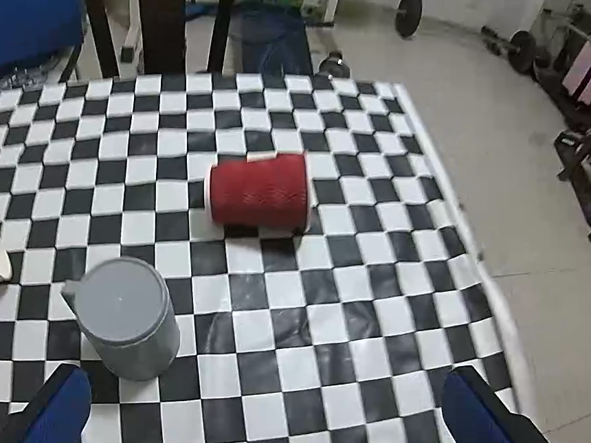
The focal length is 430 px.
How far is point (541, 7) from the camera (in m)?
2.030
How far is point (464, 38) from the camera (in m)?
2.338
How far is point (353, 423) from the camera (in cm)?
37.3
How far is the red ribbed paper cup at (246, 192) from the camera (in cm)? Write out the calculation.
Physical size: about 10.7 cm
Edges: (204, 192), (310, 192)
Apparent size = 310 - 204 = 106 px
Depth = focal length * physical size / apparent size = 430 * 10.7 / 106 = 43.4 cm
